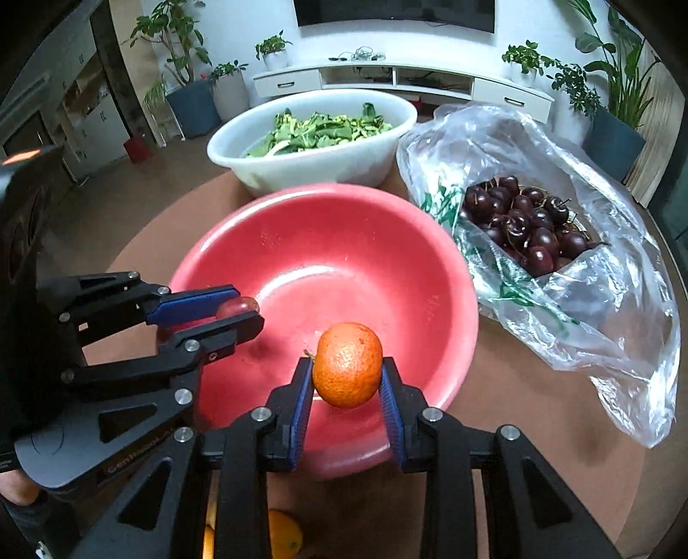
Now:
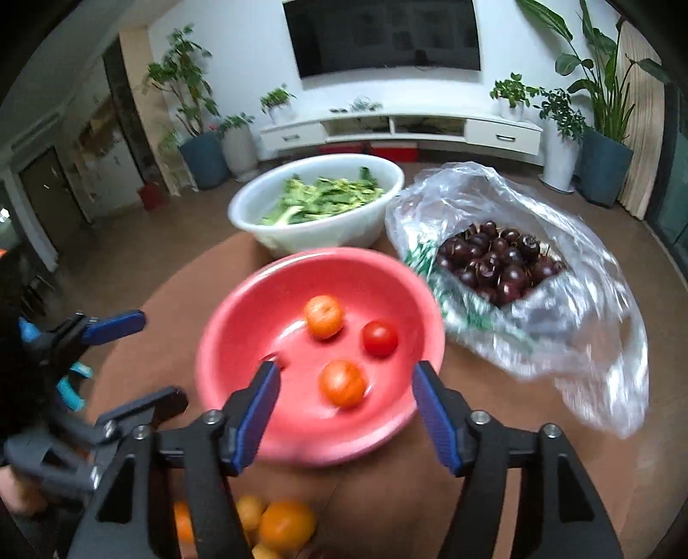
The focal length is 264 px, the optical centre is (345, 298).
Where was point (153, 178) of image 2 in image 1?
[141, 131]
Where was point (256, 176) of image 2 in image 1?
hidden
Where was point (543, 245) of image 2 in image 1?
[570, 211]
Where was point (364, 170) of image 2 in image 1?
[368, 106]
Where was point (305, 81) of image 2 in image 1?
[303, 29]
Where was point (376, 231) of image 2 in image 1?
[383, 169]
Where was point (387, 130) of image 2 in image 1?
[389, 81]
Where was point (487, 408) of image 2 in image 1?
[510, 395]
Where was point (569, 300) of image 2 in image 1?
[608, 280]
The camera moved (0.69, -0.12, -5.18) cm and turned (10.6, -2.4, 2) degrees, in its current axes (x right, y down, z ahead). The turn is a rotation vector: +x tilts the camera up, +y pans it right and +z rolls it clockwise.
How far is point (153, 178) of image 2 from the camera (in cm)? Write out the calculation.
Same point in image 1: (141, 131)
Lens distortion: too large to triangulate
Estimated depth: about 224.5 cm
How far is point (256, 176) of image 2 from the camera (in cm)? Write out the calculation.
Same point in image 1: hidden, so can't triangulate
Estimated depth: about 200.3 cm
